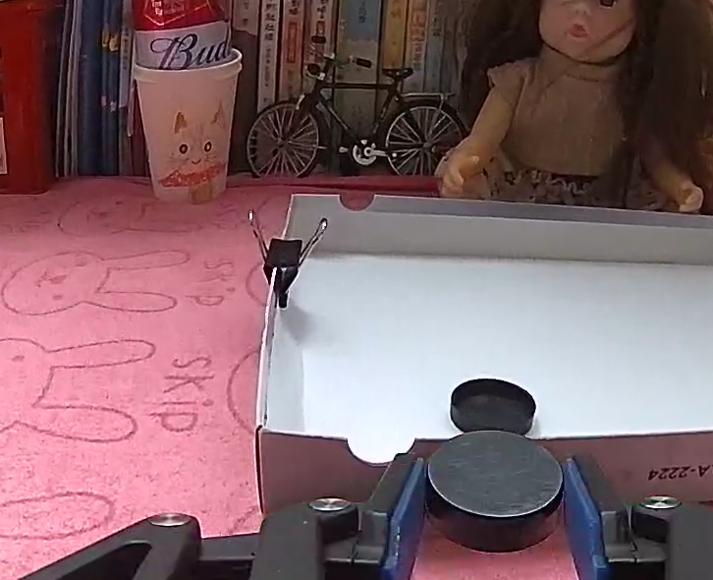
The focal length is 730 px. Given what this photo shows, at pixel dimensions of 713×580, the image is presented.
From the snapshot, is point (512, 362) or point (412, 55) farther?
point (412, 55)

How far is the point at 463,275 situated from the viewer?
0.410 m

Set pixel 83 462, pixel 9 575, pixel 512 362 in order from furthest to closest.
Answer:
pixel 512 362
pixel 83 462
pixel 9 575

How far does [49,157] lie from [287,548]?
51.5 cm

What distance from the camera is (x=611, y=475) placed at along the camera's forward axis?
0.228 meters

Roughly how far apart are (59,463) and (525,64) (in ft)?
1.279

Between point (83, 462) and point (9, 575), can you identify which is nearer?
point (9, 575)

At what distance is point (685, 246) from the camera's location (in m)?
0.438

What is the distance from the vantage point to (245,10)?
539 millimetres

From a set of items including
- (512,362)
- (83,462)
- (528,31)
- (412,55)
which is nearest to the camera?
(83,462)

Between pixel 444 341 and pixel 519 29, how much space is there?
25.0 cm

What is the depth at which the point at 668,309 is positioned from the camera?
38.3cm

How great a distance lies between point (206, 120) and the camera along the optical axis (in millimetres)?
482

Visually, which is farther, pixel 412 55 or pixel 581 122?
pixel 412 55

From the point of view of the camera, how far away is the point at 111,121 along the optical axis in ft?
1.751

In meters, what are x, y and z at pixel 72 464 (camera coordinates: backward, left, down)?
(-0.253, 0.107, 0.063)

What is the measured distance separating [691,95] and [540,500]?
0.404 m

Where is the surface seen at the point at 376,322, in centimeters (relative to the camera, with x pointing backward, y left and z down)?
(-35.5, -1.0, 1.6)

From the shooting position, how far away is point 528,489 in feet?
0.458

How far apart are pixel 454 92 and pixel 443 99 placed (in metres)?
0.012

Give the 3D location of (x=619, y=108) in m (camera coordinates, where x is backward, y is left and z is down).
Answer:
(-0.466, -0.176, -0.125)

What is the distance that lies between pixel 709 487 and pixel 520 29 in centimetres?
34.6

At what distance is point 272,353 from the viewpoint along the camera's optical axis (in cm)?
29.2
